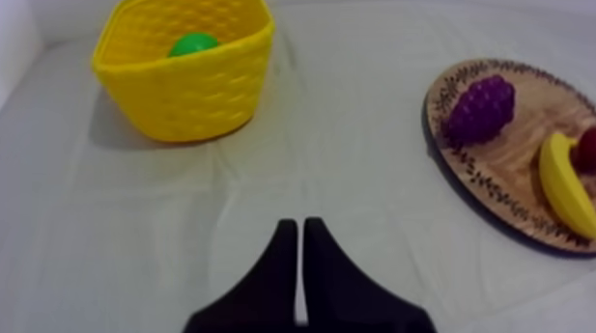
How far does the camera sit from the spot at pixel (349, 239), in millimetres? 329 millimetres
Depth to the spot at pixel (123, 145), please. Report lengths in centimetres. 41.5 centimetres
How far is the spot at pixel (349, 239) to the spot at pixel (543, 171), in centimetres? 23.2 centimetres
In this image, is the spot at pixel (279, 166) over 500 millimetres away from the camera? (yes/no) no
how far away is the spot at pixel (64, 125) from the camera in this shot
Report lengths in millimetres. 443 millimetres
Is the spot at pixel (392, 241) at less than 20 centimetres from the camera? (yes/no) no
